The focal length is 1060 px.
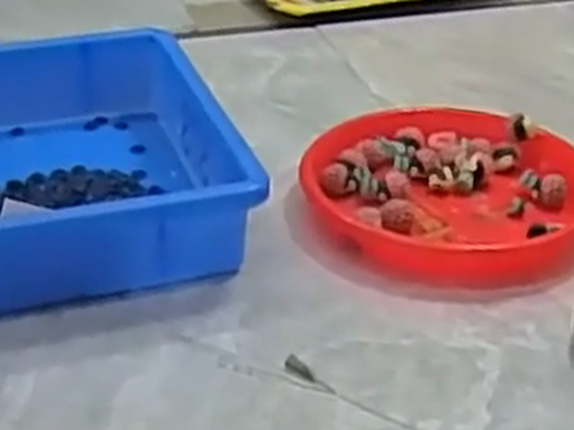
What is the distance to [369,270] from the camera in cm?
60.5

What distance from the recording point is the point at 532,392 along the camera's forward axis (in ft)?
1.673

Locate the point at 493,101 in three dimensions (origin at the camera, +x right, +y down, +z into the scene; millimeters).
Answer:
(159, -88, 816)

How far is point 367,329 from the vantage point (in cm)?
55.2

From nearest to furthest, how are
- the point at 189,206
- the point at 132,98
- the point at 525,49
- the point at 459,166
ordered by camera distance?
the point at 189,206 → the point at 459,166 → the point at 132,98 → the point at 525,49

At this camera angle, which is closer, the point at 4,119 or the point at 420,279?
the point at 420,279

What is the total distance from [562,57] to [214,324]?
451 mm

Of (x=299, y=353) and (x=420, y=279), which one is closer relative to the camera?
(x=299, y=353)

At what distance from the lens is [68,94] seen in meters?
0.751

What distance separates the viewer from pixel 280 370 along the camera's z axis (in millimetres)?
523

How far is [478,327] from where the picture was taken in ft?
1.818

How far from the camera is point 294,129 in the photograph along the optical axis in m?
0.749

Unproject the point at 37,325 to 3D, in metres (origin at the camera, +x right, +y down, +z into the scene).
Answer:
(-0.131, 0.058, 0.554)

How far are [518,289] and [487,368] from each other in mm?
82

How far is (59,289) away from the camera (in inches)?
22.05

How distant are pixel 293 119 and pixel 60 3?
1.910 ft

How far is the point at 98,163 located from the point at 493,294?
0.894 ft

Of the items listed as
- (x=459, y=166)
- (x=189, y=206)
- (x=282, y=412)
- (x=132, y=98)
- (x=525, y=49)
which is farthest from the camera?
(x=525, y=49)

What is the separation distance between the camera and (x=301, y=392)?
507 mm

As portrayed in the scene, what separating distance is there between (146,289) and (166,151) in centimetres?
16.3

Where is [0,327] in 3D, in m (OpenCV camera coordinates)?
(-0.149, 0.059, 0.553)

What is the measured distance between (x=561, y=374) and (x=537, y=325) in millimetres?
41

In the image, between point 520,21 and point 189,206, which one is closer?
point 189,206
